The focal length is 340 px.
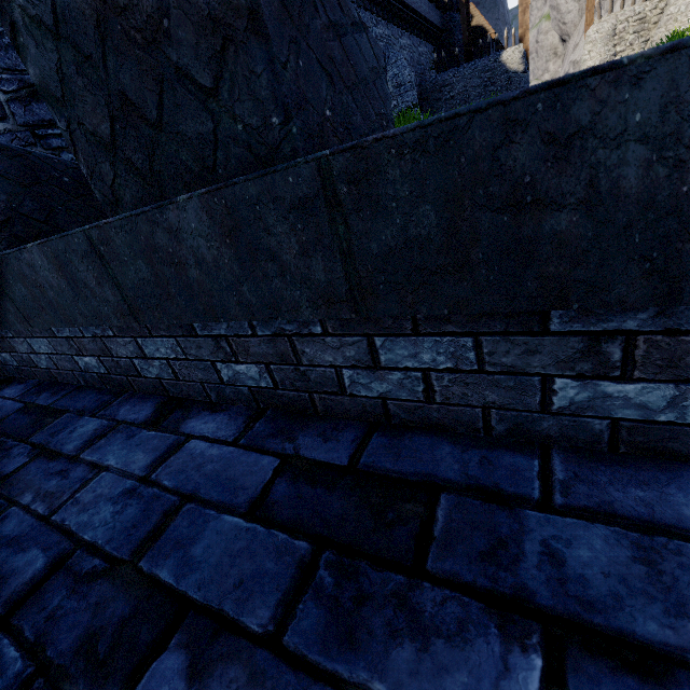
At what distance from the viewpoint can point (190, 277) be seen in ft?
4.95

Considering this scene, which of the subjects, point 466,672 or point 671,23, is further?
point 671,23

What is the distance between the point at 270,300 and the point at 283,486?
0.74 meters

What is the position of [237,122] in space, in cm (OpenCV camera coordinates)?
(-42, -86, 134)

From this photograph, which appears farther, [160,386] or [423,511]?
[160,386]

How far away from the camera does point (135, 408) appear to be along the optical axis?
7.23ft

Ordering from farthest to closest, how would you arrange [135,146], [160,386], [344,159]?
[160,386], [135,146], [344,159]

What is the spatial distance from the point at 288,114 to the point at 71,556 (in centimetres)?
186

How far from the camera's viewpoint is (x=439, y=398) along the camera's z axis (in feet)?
4.24

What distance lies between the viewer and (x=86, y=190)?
10.9 ft

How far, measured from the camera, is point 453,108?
28000 millimetres

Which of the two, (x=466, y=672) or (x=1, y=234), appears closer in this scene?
(x=466, y=672)

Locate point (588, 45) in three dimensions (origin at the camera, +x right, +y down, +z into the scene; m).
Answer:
(16.55, -20.37, 23.48)

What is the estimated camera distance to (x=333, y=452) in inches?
56.2

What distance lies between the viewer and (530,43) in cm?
6303

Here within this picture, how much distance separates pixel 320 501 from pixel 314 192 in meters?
1.05

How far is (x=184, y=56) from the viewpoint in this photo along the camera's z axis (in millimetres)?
1288

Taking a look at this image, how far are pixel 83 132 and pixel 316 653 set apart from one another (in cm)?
234

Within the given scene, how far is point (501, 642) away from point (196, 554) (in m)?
0.94

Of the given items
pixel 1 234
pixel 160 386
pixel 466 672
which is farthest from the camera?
pixel 1 234

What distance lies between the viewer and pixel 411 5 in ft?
80.0

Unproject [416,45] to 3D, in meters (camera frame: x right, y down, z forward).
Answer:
(5.68, -23.70, 27.33)

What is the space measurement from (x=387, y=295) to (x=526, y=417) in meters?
0.63
